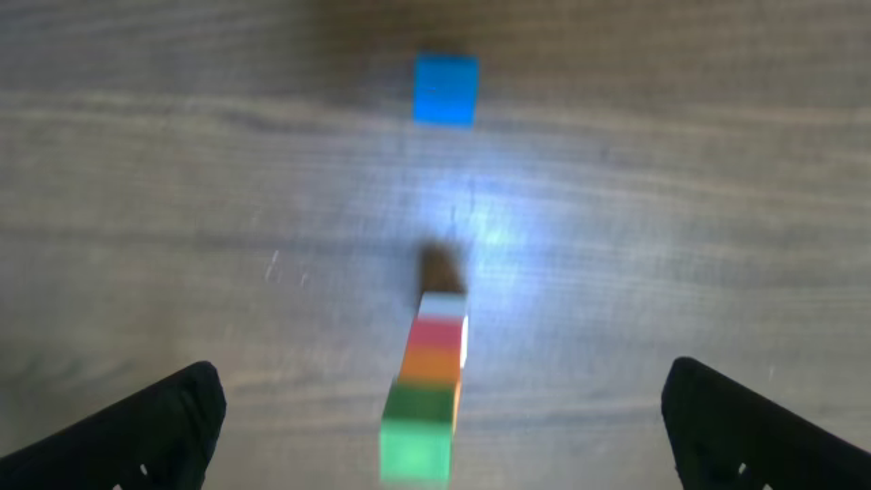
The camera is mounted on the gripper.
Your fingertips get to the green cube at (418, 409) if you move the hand 0.007 meters to the left, 0.059 meters down and 0.046 meters forward.
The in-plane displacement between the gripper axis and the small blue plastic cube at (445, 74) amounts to 0.002 meters to the right and 0.050 meters up.
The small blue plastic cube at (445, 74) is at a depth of 0.187 meters.
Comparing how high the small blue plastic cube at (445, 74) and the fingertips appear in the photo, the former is higher.
